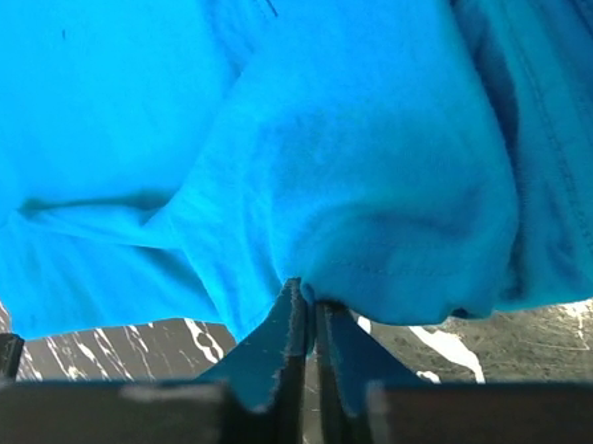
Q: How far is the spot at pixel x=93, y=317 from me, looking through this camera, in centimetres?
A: It's roughly 41.3 centimetres from the lens.
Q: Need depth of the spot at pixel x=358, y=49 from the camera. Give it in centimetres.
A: It's 15.4 centimetres away.
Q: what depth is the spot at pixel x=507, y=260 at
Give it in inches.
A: 5.4 inches, roughly.
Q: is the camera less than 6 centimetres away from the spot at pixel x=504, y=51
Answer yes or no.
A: no
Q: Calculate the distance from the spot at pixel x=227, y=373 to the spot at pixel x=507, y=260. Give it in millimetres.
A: ~87 millimetres
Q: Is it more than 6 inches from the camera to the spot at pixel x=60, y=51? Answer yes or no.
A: yes
